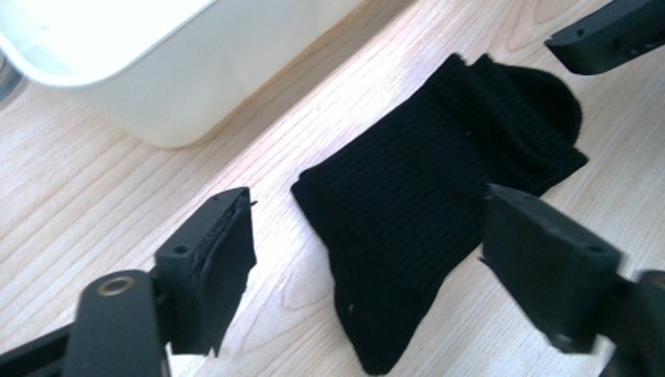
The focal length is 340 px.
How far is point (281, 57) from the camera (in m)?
0.187
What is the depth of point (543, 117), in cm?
17.2
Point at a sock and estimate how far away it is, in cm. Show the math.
Location: (438, 195)
Edges: (334, 283), (536, 71)
Span in pixels = sqrt((536 - 334)**2 + (283 - 71)**2) = 293 px
Real span ~ 14.6 cm
Depth = focal length * real span / span in pixels = 340 * 14.6 / 293 = 16.9 cm
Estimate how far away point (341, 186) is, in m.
0.170
